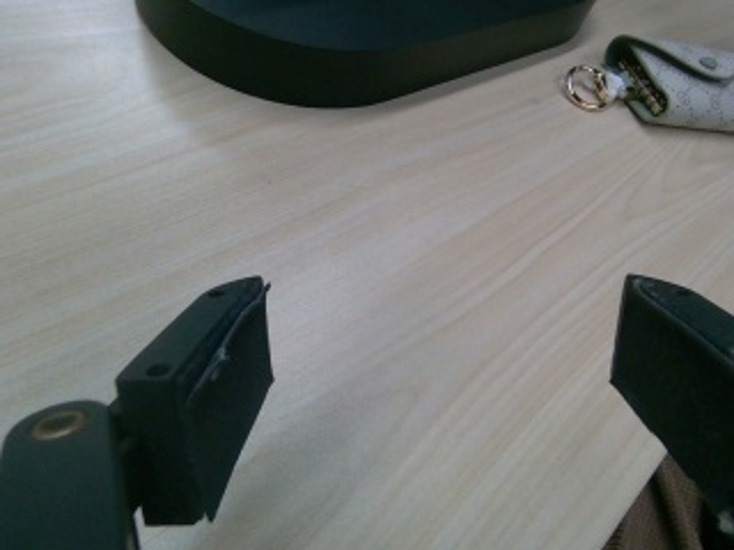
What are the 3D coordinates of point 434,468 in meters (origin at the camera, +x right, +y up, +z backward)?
(0.020, -0.058, -0.147)

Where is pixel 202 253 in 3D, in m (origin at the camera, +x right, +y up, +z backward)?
(-0.054, 0.007, -0.168)

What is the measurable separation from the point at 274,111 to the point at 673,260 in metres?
0.190

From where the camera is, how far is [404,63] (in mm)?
218

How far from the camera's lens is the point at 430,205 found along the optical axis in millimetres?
204

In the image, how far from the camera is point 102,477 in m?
0.056

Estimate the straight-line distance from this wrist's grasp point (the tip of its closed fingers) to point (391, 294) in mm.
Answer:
64

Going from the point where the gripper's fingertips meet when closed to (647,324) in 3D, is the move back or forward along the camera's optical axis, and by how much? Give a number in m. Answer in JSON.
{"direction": "back", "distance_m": 0.028}

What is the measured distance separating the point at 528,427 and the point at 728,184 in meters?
0.208

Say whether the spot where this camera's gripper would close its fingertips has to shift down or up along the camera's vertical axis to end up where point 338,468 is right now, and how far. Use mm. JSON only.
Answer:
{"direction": "down", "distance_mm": 47}

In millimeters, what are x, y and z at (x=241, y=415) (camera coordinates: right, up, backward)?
(-21, -24, -87)

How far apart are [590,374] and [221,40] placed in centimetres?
18.9

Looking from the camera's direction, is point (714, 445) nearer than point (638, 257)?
Yes

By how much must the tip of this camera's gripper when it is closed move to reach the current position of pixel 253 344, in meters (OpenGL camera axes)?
(-0.036, -0.005, 0.022)

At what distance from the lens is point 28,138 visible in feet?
0.582

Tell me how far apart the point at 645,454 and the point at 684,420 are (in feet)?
0.347

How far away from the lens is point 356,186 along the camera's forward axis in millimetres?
200

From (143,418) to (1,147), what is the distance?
0.504ft

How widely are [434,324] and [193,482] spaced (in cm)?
11.5

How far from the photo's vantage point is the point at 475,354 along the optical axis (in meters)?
0.171

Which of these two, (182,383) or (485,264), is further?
(485,264)

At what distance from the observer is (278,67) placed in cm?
20.1

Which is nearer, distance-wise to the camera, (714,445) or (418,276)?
(714,445)

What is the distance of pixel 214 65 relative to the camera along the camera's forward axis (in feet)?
0.679

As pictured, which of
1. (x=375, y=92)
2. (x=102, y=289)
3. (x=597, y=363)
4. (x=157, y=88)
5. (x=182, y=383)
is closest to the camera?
(x=182, y=383)

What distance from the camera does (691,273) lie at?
218 millimetres

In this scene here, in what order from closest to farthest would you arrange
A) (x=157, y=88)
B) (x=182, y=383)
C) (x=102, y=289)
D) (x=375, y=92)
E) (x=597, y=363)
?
1. (x=182, y=383)
2. (x=102, y=289)
3. (x=597, y=363)
4. (x=157, y=88)
5. (x=375, y=92)
